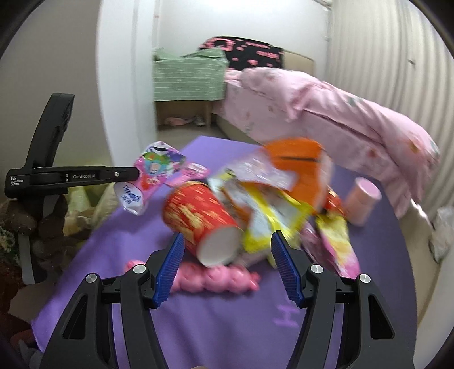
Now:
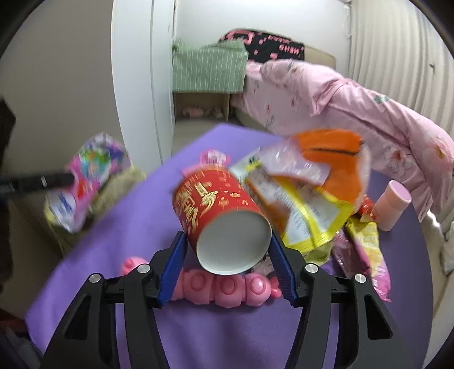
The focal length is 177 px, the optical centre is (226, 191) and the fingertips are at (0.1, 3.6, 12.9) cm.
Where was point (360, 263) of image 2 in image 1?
[327, 254]
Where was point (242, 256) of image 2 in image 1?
[223, 253]
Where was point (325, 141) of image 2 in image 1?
[290, 150]
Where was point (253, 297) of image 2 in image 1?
[234, 286]
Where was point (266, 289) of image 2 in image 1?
[245, 279]
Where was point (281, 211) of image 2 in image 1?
[248, 213]
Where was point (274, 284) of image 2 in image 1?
[252, 274]
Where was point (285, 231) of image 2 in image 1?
[252, 229]
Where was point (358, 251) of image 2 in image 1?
[324, 243]
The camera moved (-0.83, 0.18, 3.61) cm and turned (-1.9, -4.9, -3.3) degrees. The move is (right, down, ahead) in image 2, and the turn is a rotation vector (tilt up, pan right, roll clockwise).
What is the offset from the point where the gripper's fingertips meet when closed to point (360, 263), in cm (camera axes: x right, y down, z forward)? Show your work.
Match in image 1: (327, 254)
Lens distortion: too large to triangulate
Depth ≈ 12.3 cm
Right of the camera ≈ 13.0 cm
Down from the camera ≈ 7.0 cm
From the fingertips = (right, down, depth) − fingertips = (13.0, 7.0, 12.3) − (0.1, 3.6, 12.9) = (12.9, 3.4, -0.6) cm
Between the fingers? no
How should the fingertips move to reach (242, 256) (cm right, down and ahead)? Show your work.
Match in image 1: (223, 253)
Lens distortion: small
Corrected for the turn = (223, 253) rotated by (1.9, 4.9, 3.3) degrees = (235, 247)
Disparity in y = 247 − 256 = -9 px, too small to triangulate
Depth ≈ 11.0 cm
Right of the camera ≈ 1.1 cm
Down from the camera ≈ 4.2 cm
From the fingertips = (right, down, depth) − fingertips = (1.1, 4.2, 11.0) − (0.1, 3.6, 12.9) = (1.0, 0.6, -1.9) cm
Between the fingers? yes
